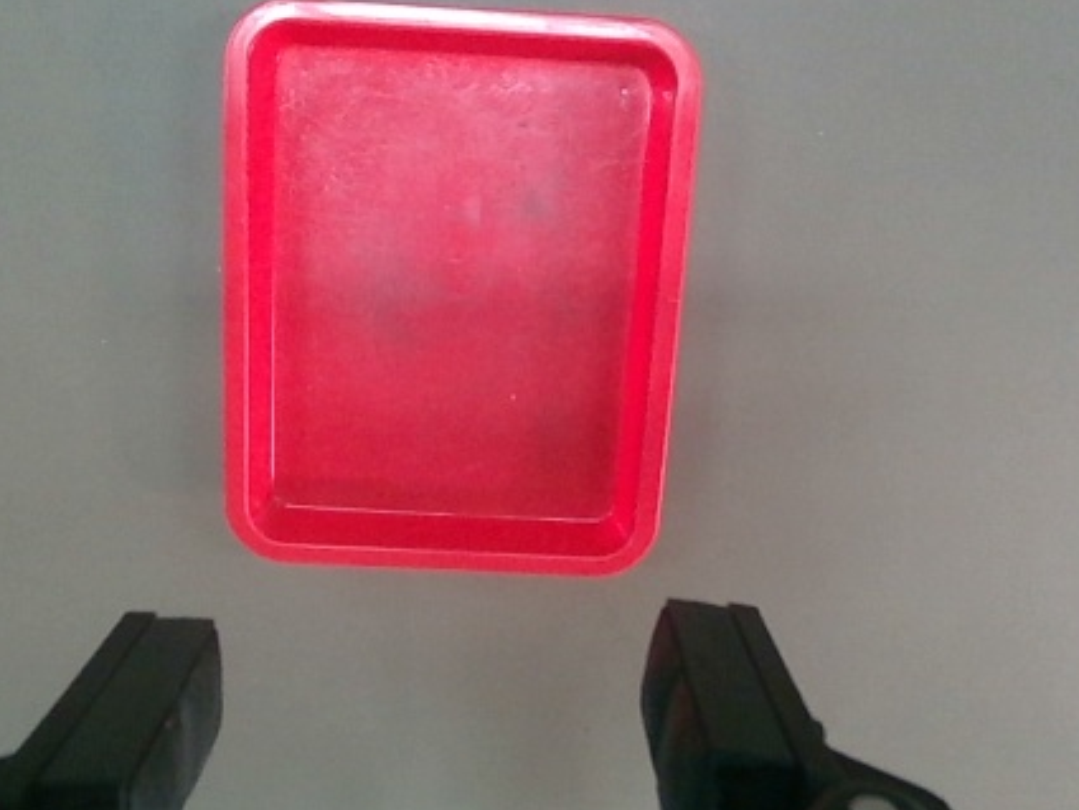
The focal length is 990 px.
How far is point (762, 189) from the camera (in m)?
0.59
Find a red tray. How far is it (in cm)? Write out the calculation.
Position in the image: (458, 288)
Endpoints: (438, 567), (466, 12)
Apparent size = √((466 − 438)² + (567 − 12)²) = 556 px
True size ≈ 32.7 cm
Distance = focal length × true size ÷ apparent size = 990 × 32.7 ÷ 556 = 58.2 cm
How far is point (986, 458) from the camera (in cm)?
62.6
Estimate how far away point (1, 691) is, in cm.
64.9
